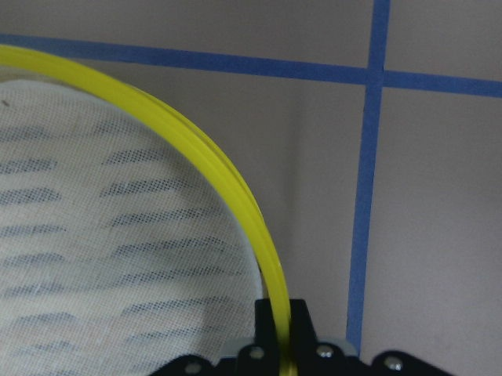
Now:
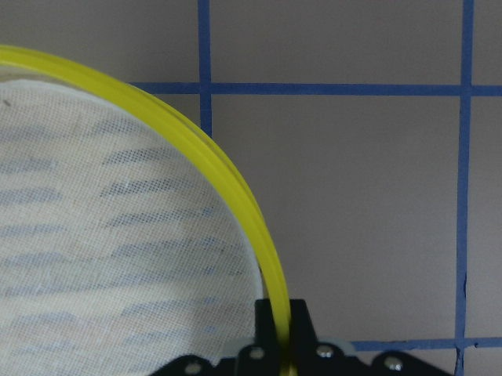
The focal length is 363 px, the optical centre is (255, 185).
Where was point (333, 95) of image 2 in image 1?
[167, 68]
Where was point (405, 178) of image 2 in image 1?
[274, 205]
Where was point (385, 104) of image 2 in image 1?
[248, 88]
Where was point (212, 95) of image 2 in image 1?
out of view
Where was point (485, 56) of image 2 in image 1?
[407, 28]
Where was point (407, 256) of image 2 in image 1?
hidden
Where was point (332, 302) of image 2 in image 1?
out of view
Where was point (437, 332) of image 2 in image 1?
out of view
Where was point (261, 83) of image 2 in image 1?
[52, 39]
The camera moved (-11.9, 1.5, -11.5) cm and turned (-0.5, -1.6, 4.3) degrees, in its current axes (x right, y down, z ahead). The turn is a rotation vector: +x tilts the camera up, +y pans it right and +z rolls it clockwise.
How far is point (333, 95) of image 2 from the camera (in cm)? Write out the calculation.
Same point in image 1: (167, 68)
Lens distortion: small
Without the rotation = (167, 68) rotated by (0.5, 1.6, -4.3) degrees = (169, 72)
Parallax in x = 169 - 333 = -164 px
Pixels from centre = 169 - 255 = -86 px
Depth = (focal length * move right - pixels from centre * move ahead) / parallax = (363 * (-11.9) - (-86) * (-11.5)) / (-164) = (-4319.7 - 989) / (-164) = -5308.7 / (-164) = 32.4 cm
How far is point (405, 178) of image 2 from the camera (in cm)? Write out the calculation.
Same point in image 1: (274, 205)
Lens distortion: small
Without the rotation = (274, 205) rotated by (0.5, 1.6, -4.3) degrees = (285, 200)
Parallax in x = 285 - 405 = -120 px
Pixels from centre = 285 - 255 = 30 px
Depth = (focal length * move right - pixels from centre * move ahead) / parallax = (363 * (-11.9) - 30 * (-11.5)) / (-120) = (-4319.7 - (-345)) / (-120) = -3974.7 / (-120) = 33.1 cm
